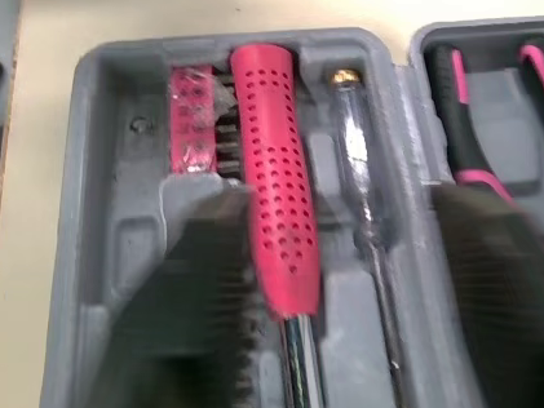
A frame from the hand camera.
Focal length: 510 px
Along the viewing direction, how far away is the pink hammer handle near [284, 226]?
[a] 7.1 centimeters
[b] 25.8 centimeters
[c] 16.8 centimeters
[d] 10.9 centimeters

c

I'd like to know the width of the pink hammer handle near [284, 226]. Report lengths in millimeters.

20 millimeters

